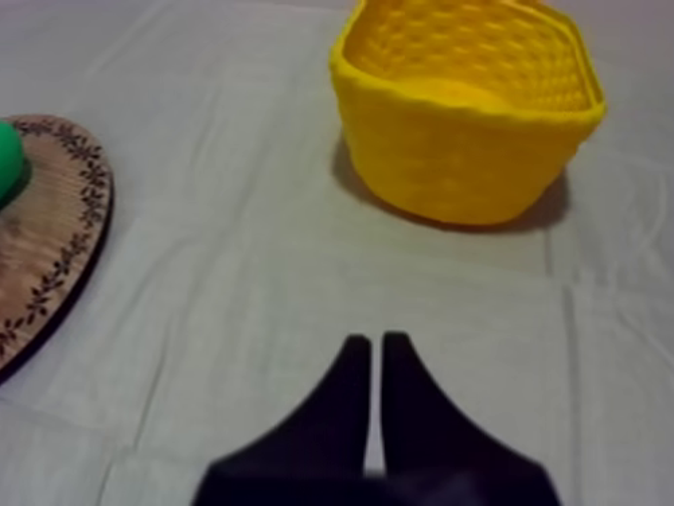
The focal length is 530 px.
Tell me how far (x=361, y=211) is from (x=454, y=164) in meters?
0.082

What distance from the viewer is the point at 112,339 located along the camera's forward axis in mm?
291

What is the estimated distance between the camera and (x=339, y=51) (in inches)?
11.86

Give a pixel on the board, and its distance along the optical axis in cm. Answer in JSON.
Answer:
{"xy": [36, 249], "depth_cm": 32.9}

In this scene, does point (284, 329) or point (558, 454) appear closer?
point (558, 454)

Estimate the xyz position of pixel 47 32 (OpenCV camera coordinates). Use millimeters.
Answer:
(-386, -283, 566)

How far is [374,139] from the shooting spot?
12.49 inches

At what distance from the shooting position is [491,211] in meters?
0.338

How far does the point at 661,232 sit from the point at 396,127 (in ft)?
0.786

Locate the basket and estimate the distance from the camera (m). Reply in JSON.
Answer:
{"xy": [468, 154], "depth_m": 0.296}

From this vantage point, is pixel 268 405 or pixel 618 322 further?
pixel 618 322

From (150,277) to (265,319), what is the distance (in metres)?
0.084

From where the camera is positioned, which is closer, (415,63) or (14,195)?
(14,195)

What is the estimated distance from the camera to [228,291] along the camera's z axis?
0.318 meters

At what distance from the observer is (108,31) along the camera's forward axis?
555 mm

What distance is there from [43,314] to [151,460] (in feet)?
0.388

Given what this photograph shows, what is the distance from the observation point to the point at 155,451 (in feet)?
0.815

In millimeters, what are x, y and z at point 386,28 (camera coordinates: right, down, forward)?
(40, -196, 426)

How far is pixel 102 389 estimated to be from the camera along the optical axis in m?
0.269
